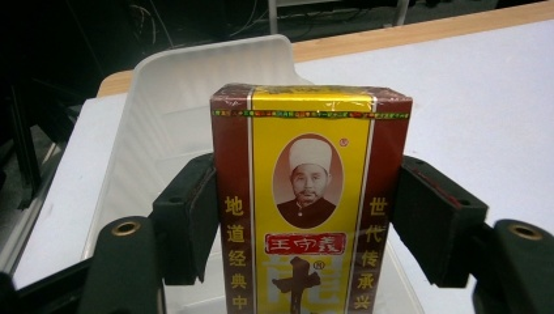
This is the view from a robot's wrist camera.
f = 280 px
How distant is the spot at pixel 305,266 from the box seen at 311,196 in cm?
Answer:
2.4
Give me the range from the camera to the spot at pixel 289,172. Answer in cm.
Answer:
8.0
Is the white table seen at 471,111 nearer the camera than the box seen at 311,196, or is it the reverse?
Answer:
box
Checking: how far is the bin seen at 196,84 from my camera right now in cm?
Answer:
24.6
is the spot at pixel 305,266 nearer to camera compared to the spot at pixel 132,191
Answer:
yes
